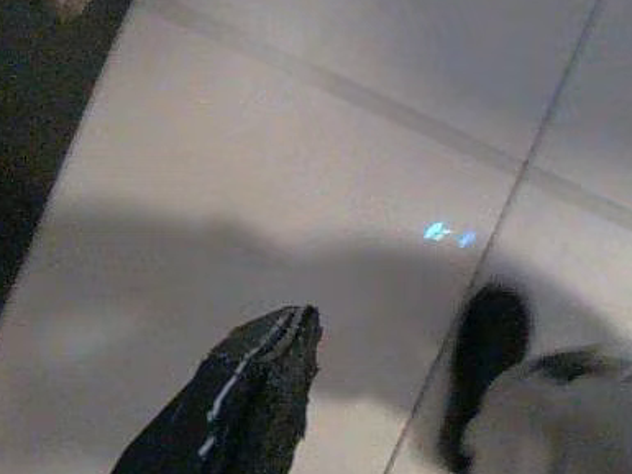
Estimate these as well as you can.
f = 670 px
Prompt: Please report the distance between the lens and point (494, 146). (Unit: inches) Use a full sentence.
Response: From the lens, point (494, 146) is about 23.8 in away.

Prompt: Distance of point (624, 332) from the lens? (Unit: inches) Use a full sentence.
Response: Along the camera's viewing axis, point (624, 332) is 23.6 in out.

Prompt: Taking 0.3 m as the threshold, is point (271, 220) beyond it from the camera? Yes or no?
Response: yes

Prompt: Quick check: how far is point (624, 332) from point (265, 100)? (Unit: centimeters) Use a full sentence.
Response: From point (624, 332) to point (265, 100) it is 40.1 cm.

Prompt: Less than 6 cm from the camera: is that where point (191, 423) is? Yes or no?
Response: no

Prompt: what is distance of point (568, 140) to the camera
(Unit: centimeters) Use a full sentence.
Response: In camera coordinates, point (568, 140) has a depth of 59.5 cm.

